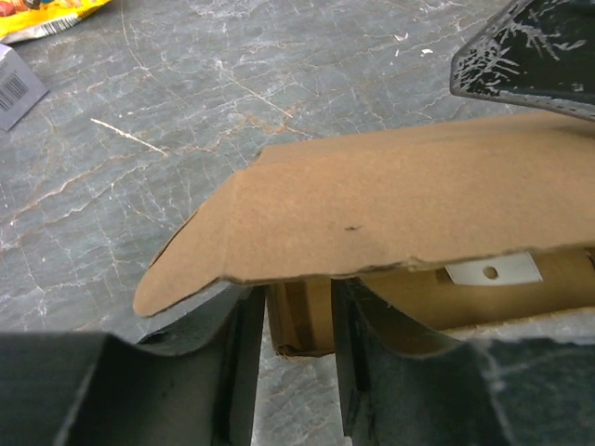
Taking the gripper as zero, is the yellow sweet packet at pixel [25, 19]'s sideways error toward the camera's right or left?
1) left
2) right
1
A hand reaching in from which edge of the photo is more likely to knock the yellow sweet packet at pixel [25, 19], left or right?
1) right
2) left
2
